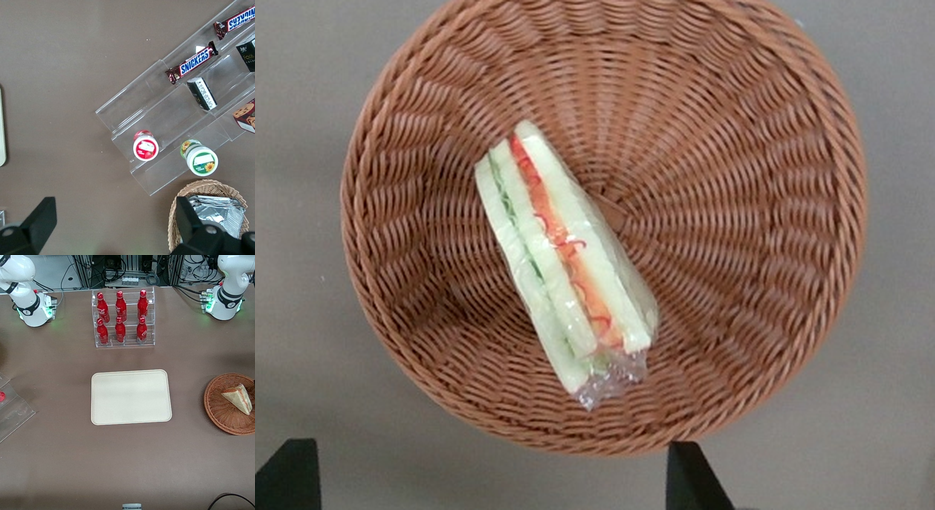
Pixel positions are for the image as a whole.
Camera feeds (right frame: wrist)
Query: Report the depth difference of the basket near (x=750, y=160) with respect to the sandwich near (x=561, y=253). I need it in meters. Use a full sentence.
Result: The depth gap between the sandwich near (x=561, y=253) and the farther basket near (x=750, y=160) is 0.07 m.
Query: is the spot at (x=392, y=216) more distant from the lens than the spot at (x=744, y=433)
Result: no
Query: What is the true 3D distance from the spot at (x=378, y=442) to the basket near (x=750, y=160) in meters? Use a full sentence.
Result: The Euclidean distance from the spot at (x=378, y=442) to the basket near (x=750, y=160) measures 0.33 m.
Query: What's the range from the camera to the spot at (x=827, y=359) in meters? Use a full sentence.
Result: From where the picture was taken, the spot at (x=827, y=359) is about 0.43 m away.
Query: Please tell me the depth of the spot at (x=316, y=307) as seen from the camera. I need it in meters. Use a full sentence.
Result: From the viewpoint of this photo, the spot at (x=316, y=307) is 0.40 m away.
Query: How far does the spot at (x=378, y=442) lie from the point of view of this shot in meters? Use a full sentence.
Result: In camera coordinates, the spot at (x=378, y=442) has a depth of 0.43 m.
